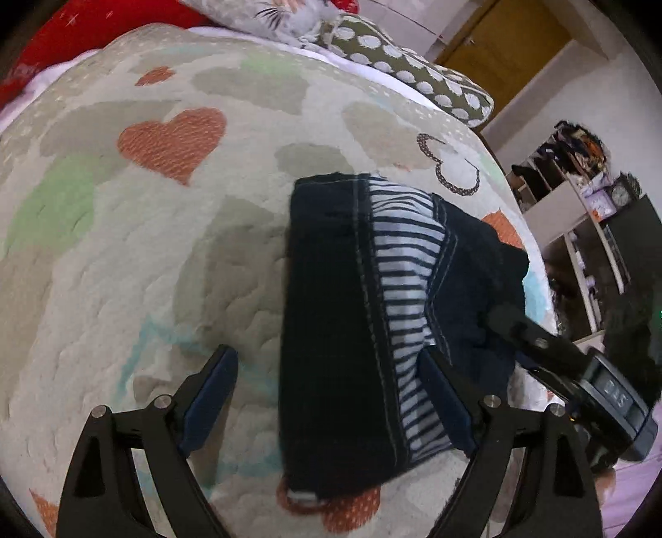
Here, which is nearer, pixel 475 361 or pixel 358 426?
pixel 358 426

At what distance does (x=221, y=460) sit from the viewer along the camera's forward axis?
8.6 cm

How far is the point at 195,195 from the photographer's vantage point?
0.440 feet

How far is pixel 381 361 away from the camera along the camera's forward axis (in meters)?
0.092

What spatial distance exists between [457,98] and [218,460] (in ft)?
2.144

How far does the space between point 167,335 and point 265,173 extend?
120 mm

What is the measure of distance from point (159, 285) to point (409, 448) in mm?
137

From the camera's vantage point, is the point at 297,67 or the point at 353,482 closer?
the point at 353,482

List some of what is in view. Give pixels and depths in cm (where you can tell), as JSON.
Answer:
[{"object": "heart-patterned bedspread", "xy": [123, 248], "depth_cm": 10.5}, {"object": "wooden door", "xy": [509, 45]}, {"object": "polka-dot bolster", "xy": [414, 70], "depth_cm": 36.7}]

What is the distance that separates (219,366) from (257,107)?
0.214m

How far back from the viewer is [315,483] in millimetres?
82

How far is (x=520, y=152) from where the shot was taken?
178.9cm

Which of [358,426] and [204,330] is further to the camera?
[204,330]

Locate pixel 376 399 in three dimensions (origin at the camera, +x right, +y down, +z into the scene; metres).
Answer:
(0.018, 0.046, 0.088)

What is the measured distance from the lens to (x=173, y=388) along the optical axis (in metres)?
0.092

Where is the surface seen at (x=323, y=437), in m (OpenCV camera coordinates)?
(-0.002, 0.063, 0.087)

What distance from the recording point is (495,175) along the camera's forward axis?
0.362m

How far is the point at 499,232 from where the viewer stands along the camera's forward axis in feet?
0.851
